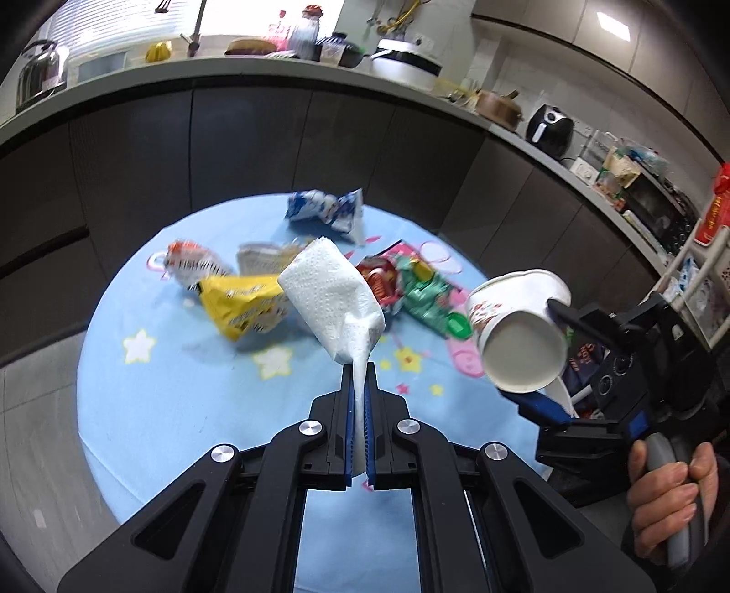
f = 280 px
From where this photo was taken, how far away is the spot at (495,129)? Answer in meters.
Estimated at 1.111 meters.

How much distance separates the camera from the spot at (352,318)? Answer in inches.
5.4 inches or so.

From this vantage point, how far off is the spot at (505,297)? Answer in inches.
The depth is 6.1 inches.

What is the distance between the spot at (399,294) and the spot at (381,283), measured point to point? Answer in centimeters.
Roughly 2.3 centimeters in a straight line.

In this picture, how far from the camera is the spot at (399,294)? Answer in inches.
Looks like 11.8 inches.

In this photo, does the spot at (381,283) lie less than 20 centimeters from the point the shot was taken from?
nope

